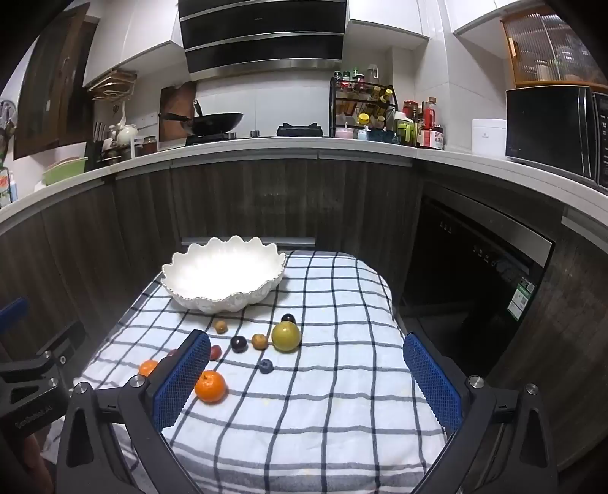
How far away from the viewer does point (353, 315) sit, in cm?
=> It's about 43.6 centimeters away.
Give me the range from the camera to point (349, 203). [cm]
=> Point (349, 203) sits about 85.2 centimeters away.
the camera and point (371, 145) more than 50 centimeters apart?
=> Yes
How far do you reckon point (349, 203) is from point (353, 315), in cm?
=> It comes to 53.1 centimeters.
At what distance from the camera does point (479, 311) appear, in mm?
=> It's 464 millimeters away.
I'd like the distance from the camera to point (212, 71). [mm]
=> Point (212, 71) sits about 926 millimeters away.
